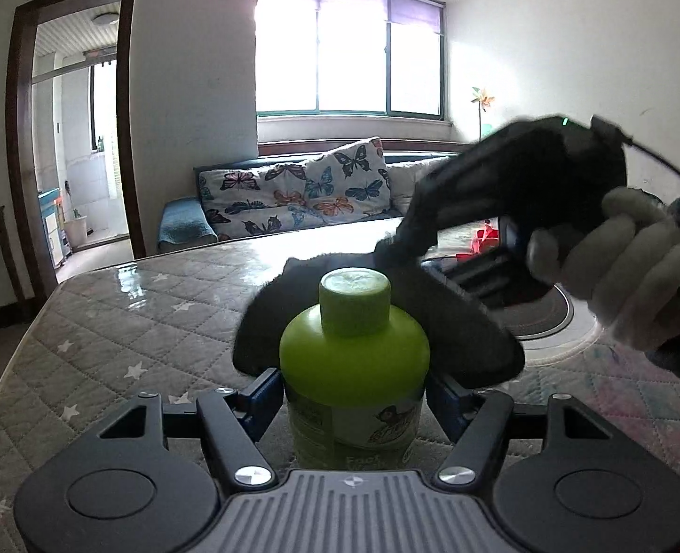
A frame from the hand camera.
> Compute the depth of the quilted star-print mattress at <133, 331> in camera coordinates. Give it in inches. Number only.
13.1
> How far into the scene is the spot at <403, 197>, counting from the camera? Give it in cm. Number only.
226.0
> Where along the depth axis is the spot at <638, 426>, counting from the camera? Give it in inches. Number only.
7.0
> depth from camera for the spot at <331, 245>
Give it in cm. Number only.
58.7
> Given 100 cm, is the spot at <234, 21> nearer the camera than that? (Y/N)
N
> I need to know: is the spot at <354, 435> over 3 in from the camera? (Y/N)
Y
